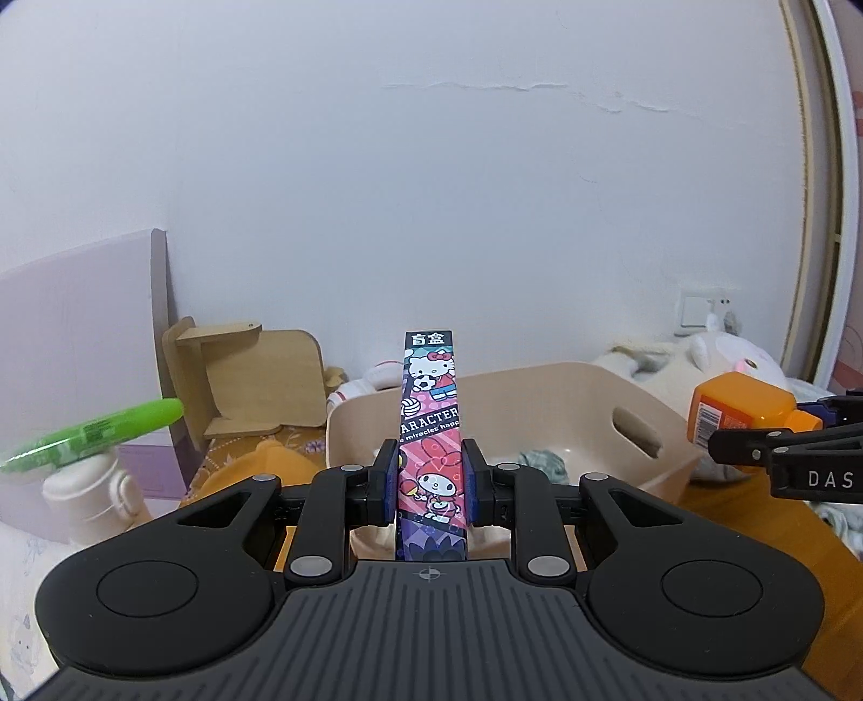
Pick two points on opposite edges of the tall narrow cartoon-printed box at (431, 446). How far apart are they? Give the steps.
Real size ~ 2.2 cm
Endpoints: (399, 446), (461, 446)
Apparent size = 461 - 399 = 62 px
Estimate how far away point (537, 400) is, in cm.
43.1
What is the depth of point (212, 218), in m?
0.463
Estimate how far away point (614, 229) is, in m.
0.527
